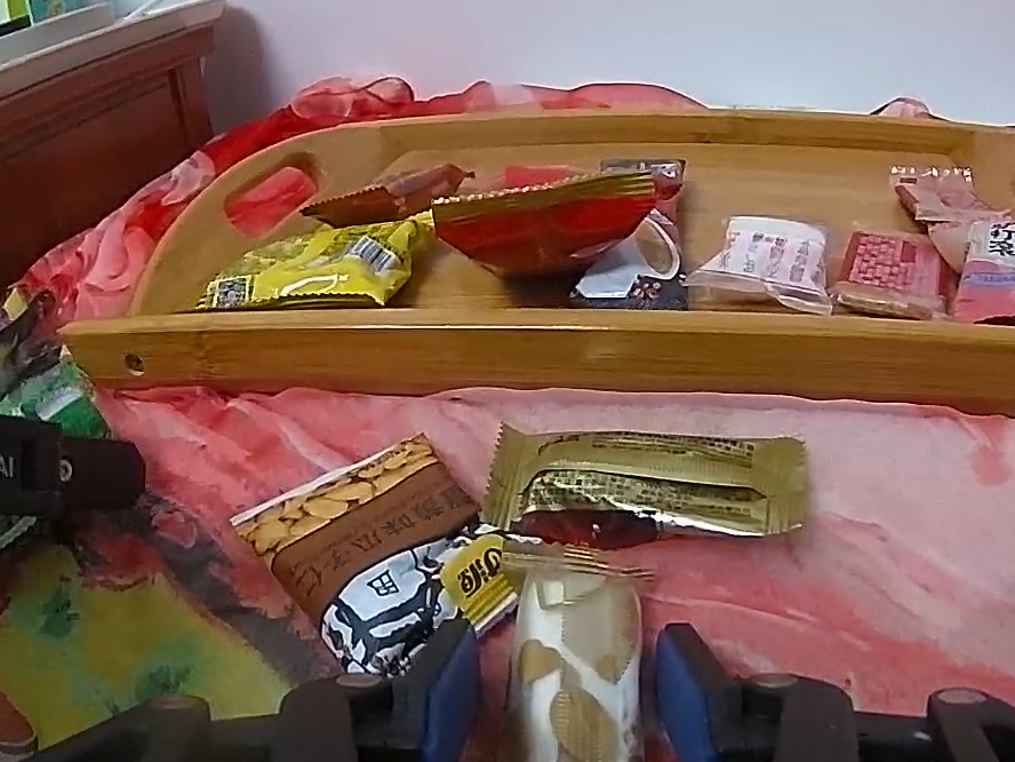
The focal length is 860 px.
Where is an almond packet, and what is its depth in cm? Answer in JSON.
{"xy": [349, 520], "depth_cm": 19.7}
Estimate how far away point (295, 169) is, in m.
0.402
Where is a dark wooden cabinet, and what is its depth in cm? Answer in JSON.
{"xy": [6, 165], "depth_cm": 45.1}
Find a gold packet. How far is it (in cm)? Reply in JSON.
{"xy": [646, 485], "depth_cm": 20.1}
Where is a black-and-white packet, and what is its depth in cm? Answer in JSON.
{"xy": [394, 611], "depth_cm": 17.0}
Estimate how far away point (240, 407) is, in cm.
25.2
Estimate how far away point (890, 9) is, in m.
0.580
